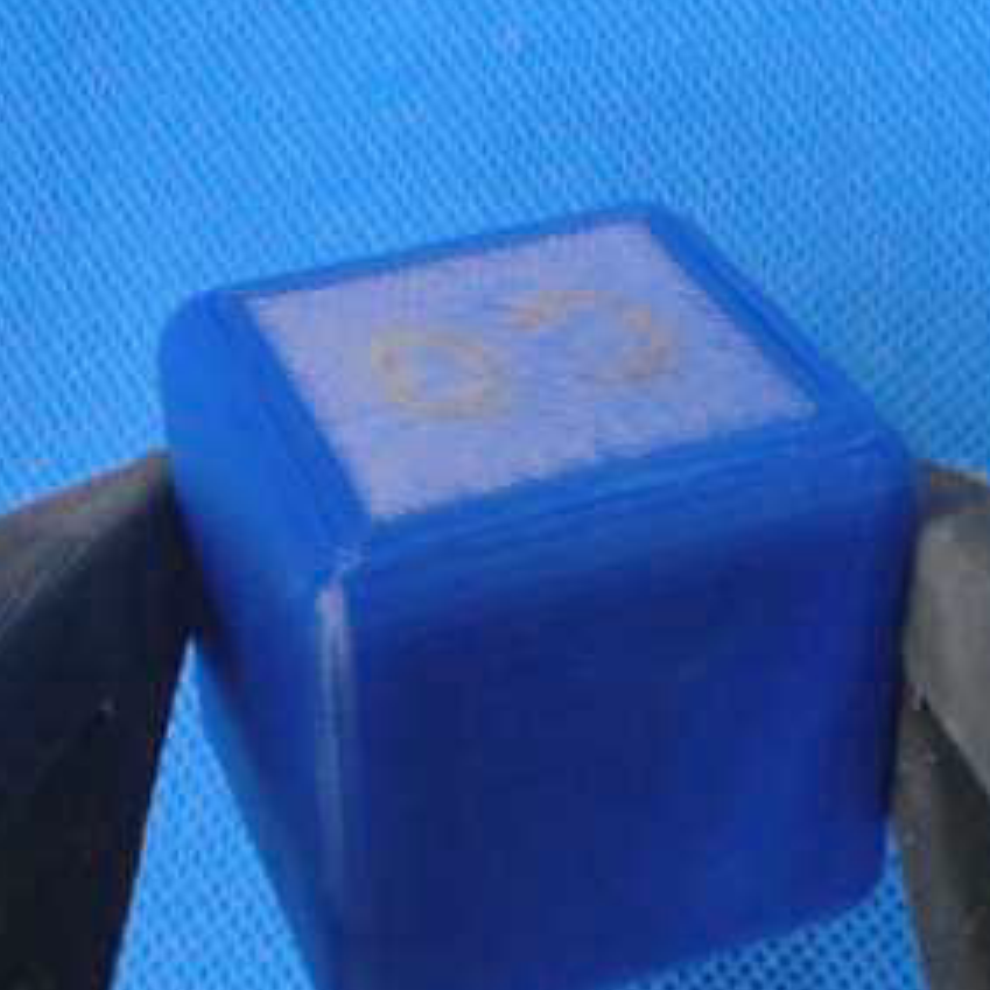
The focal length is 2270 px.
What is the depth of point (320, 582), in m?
0.125
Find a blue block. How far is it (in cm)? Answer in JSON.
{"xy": [522, 613], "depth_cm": 12.9}
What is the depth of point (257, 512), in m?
0.134
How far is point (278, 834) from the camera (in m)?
0.143
